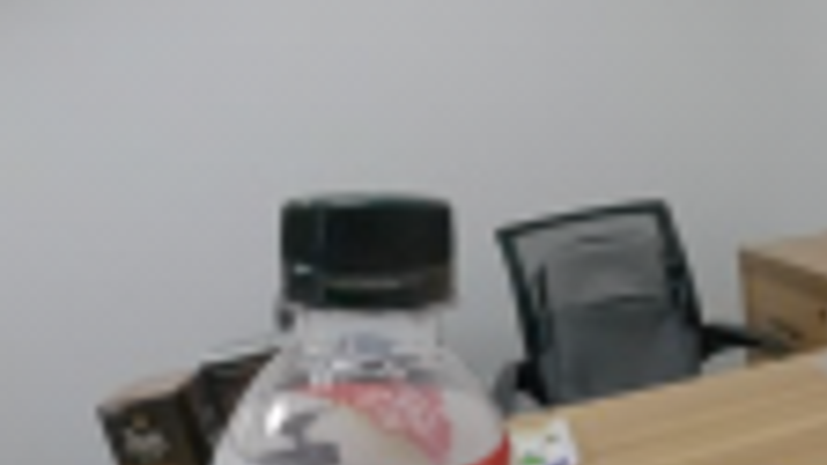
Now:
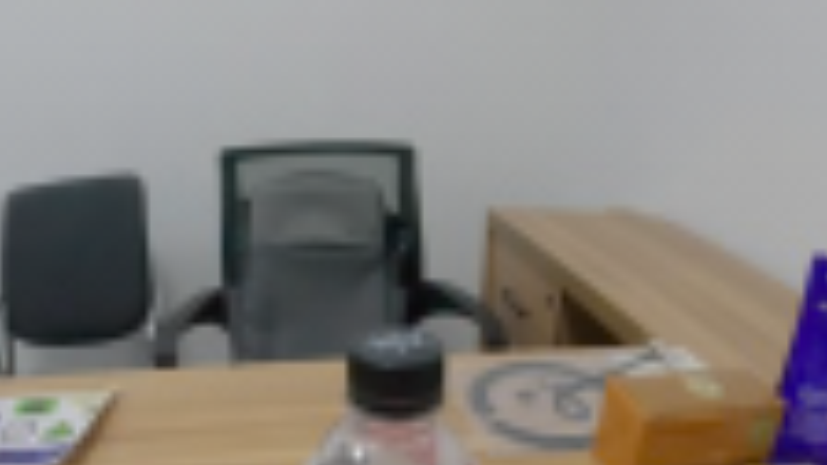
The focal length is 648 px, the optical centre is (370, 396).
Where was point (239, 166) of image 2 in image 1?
[517, 242]
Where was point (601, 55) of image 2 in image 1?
[781, 88]
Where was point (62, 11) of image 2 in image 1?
[292, 119]
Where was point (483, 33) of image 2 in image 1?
[682, 87]
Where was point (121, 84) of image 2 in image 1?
[369, 184]
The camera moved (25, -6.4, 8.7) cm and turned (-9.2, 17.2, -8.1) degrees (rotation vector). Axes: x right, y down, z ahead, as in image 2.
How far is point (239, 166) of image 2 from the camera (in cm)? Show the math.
Same point in image 1: (517, 242)
Lens distortion: too large to triangulate
Estimated depth ≈ 128.8 cm
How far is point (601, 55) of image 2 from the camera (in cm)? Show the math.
Same point in image 1: (781, 88)
Lens distortion: too large to triangulate
Estimated depth ≈ 157.0 cm
